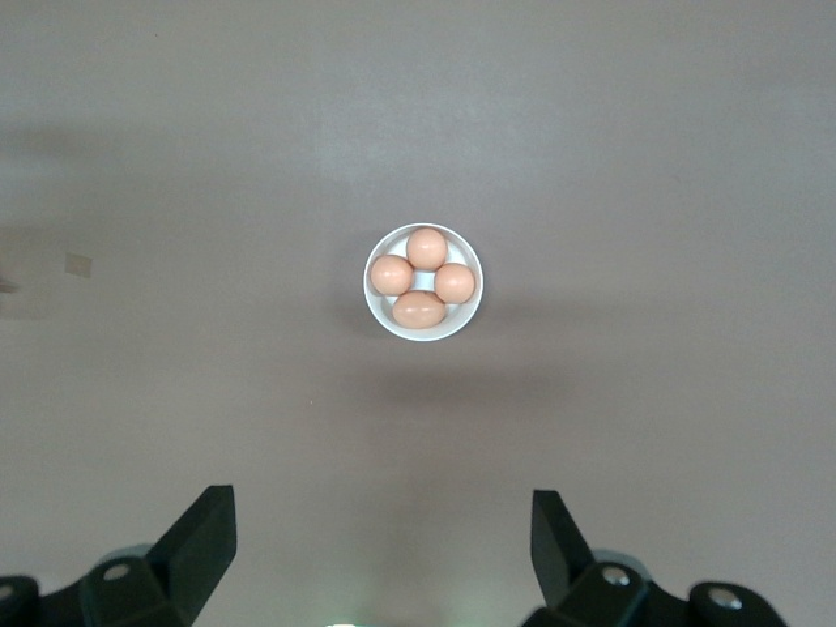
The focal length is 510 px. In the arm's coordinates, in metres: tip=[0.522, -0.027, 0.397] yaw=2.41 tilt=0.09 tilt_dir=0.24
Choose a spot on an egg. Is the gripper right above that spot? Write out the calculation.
Egg: pixel (419, 310)
Where the gripper would land: (424, 308)
Offset right in the picture ~ -0.004 m
Offset up in the picture ~ -0.001 m
Picture right, in the arm's axes = (cos(yaw), sin(yaw)) = (cos(2.41), sin(2.41)) = (-0.744, 0.668)
Picture up, in the arm's axes = (-sin(yaw), cos(yaw)) = (-0.668, -0.744)
Move = offset right * picture right + offset up * picture up = -0.004 * (-0.744, 0.668) + (-0.001) * (-0.668, -0.744) = (0.004, -0.002) m
Target = tip + move = (0.522, -0.027) + (0.004, -0.002) = (0.526, -0.029) m
Length of the move = sqrt(0.004**2 + (-0.002)**2) = 0.004 m
Lined up (within 0.02 m)? 0.004 < 0.02, so yes
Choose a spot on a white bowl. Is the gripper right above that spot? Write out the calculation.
White bowl: pixel (393, 244)
Where the gripper would land: (424, 308)
Offset right in the picture ~ -0.031 m
Offset up in the picture ~ 0.065 m
Picture right, in the arm's axes = (cos(yaw), sin(yaw)) = (cos(2.41), sin(2.41)) = (-0.744, 0.668)
Picture up, in the arm's axes = (-sin(yaw), cos(yaw)) = (-0.668, -0.744)
Move = offset right * picture right + offset up * picture up = -0.031 * (-0.744, 0.668) + 0.065 * (-0.668, -0.744) = (-0.020, -0.069) m
Target = tip + move = (0.522, -0.027) + (-0.020, -0.069) = (0.502, -0.096) m
Length of the move = sqrt((-0.020)**2 + (-0.069)**2) = 0.072 m
Lined up (within 0.02 m)? 0.072 >= 0.02, so no
